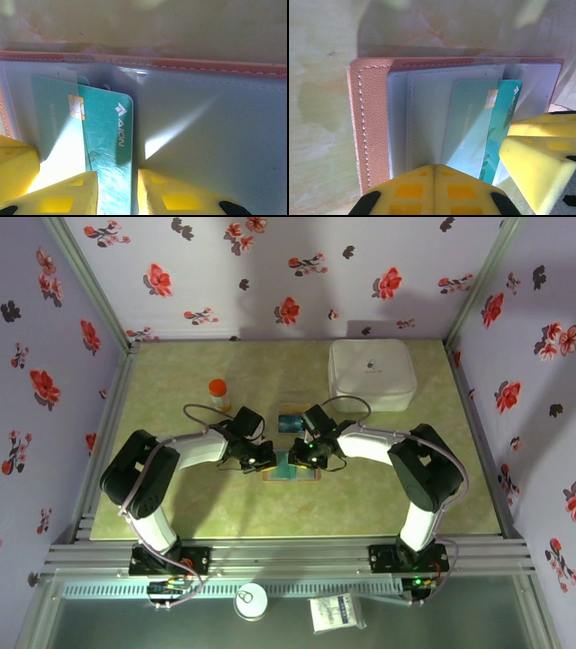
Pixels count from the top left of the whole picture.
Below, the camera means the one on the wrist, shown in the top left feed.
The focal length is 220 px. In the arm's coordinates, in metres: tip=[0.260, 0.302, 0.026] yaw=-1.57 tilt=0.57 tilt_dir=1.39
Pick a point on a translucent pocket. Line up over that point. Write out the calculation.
Translucent pocket: at (52, 111)
Spot straight below the gripper: (120, 177)
Gap right in the image ≈ -0.036 m
Gap up in the image ≈ 0.025 m
Image right, in the arm's axes = (cos(yaw), sin(yaw)) = (cos(-1.57), sin(-1.57)) = (0.001, -1.000)
Image up, in the arm's axes = (-sin(yaw), cos(yaw)) = (1.000, 0.001)
Move = gap right * image right + gap up * image up = -0.036 * (0.001, -1.000) + 0.025 * (1.000, 0.001) = (0.025, 0.036) m
Goal = tip + move = (0.260, 0.302) + (0.025, 0.036) = (0.285, 0.338) m
Distance to move = sqrt(0.025^2 + 0.036^2) = 0.044 m
Already lined up (within 0.02 m)? 0.044 >= 0.02, so no
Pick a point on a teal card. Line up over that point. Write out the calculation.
Teal card: at (109, 128)
Spot straight below the gripper: (120, 177)
Gap right in the image ≈ -0.004 m
Gap up in the image ≈ 0.024 m
Image right, in the arm's axes = (cos(yaw), sin(yaw)) = (cos(-1.57), sin(-1.57)) = (0.001, -1.000)
Image up, in the arm's axes = (-sin(yaw), cos(yaw)) = (1.000, 0.001)
Move = gap right * image right + gap up * image up = -0.004 * (0.001, -1.000) + 0.024 * (1.000, 0.001) = (0.024, 0.004) m
Goal = tip + move = (0.260, 0.302) + (0.024, 0.004) = (0.284, 0.306) m
Distance to move = sqrt(0.024^2 + 0.004^2) = 0.024 m
Already lined up (within 0.02 m)? 0.024 >= 0.02, so no
